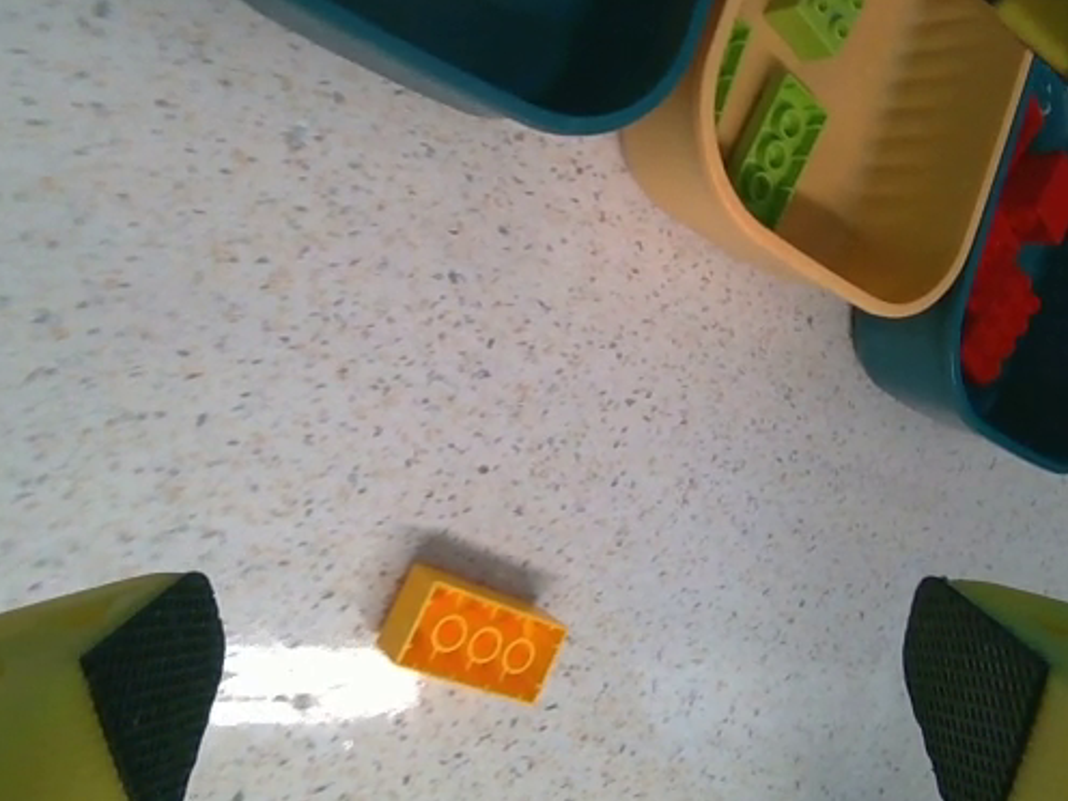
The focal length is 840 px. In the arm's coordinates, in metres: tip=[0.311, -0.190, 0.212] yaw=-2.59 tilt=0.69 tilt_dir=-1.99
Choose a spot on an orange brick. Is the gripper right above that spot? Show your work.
Orange brick: at (470, 634)
Where the gripper would land: (203, 366)
Gap right in the image ≈ 0.080 m
Gap up in the image ≈ -0.101 m
Image right, in the arm's axes = (cos(yaw), sin(yaw)) = (cos(-2.59), sin(-2.59)) = (-0.852, -0.524)
Image up, in the arm's axes = (-sin(yaw), cos(yaw)) = (0.524, -0.852)
Move = gap right · image right + gap up · image up = 0.080 · (-0.852, -0.524) + (-0.101) · (0.524, -0.852) = (-0.121, 0.044) m
Target = tip + move = (0.311, -0.190) + (-0.121, 0.044) = (0.190, -0.146) m
Distance to move = √((-0.121)² + 0.044²) = 0.129 m
Lined up (within 0.02 m)? 0.129 ≥ 0.02, so no
